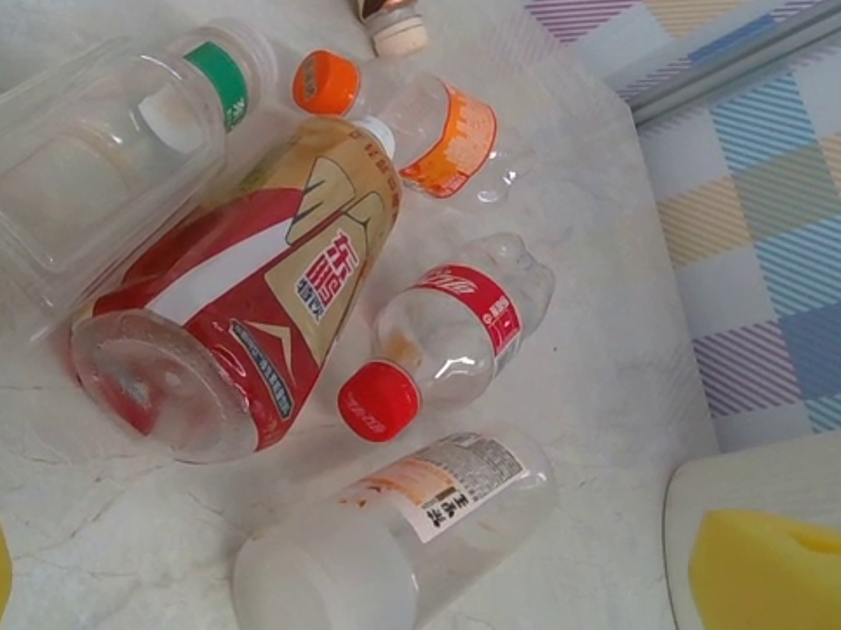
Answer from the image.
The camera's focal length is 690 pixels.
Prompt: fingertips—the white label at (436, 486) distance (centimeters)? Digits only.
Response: 18

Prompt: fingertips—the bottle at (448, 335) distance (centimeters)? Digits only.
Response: 21

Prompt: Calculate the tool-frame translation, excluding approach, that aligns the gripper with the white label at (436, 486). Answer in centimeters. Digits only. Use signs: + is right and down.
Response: 4, 11

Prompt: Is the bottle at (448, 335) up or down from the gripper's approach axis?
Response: down

